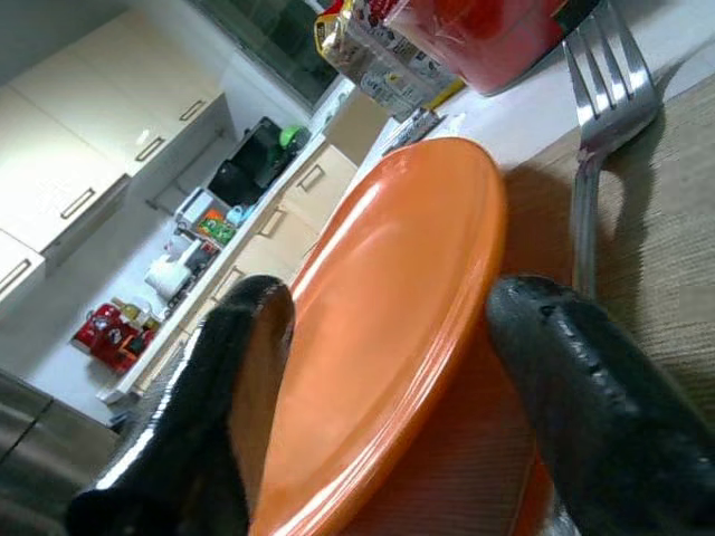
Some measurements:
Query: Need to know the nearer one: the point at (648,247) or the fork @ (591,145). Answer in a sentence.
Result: Checking the point at (648,247) against the fork @ (591,145), the one with less depth is the point at (648,247).
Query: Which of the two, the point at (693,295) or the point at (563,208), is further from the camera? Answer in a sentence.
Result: Of the point at (693,295) and the point at (563,208), the more distant from the viewpoint is the point at (563,208).
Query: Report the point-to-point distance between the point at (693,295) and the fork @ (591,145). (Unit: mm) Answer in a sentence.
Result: The estimated distance from the fork @ (591,145) to the point at (693,295) is 70 mm.
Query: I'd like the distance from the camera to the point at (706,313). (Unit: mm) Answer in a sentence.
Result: From where the picture was taken, the point at (706,313) is about 85 mm away.
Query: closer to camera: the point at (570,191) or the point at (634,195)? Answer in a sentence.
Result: Weighing the point at (570,191) against the point at (634,195) for camera distance, the nearer is the point at (634,195).
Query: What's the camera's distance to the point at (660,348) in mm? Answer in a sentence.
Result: Looking through the camera, the point at (660,348) is about 89 mm away.
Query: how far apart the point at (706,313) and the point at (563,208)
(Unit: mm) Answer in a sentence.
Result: Going straight from the point at (706,313) to the point at (563,208) covers 67 mm.
